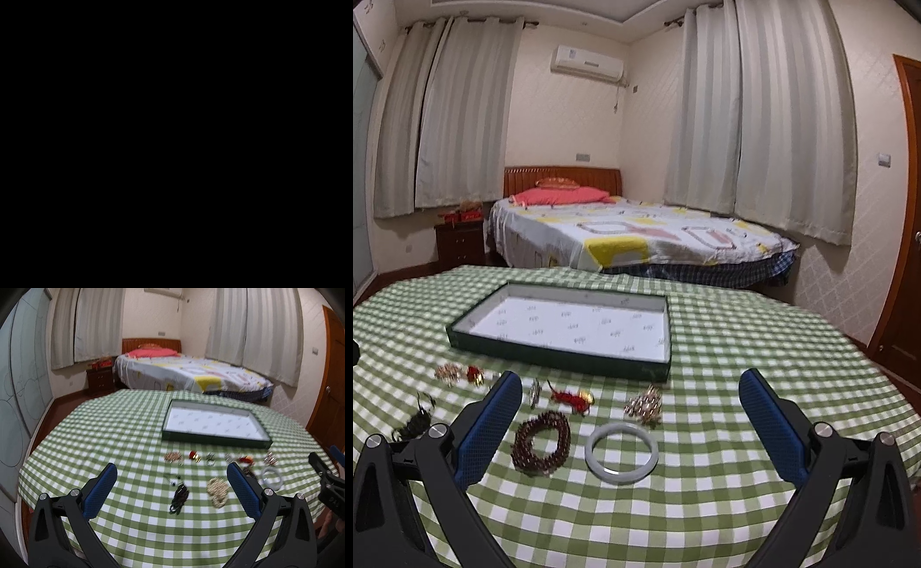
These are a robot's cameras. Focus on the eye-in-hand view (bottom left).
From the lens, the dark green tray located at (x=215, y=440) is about 0.33m away.
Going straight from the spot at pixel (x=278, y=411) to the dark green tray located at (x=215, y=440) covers 1.78m.
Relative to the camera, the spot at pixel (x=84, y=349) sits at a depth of 1.61m.
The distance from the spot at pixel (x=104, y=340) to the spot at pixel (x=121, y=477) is 2.50m.
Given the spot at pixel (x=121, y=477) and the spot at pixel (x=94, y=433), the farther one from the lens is the spot at pixel (x=94, y=433).
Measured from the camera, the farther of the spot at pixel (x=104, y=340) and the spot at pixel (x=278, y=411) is the spot at pixel (x=104, y=340).
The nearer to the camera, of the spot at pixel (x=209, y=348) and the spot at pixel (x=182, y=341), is the spot at pixel (x=209, y=348).
